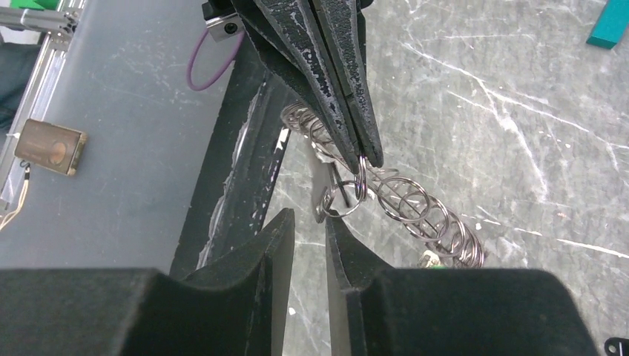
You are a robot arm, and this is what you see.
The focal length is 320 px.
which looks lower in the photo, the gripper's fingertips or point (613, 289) Point (613, 289).
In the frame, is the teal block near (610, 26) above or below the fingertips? Above.
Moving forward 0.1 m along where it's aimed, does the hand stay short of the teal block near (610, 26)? Yes.
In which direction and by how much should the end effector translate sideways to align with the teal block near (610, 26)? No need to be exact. Right by 32 cm.
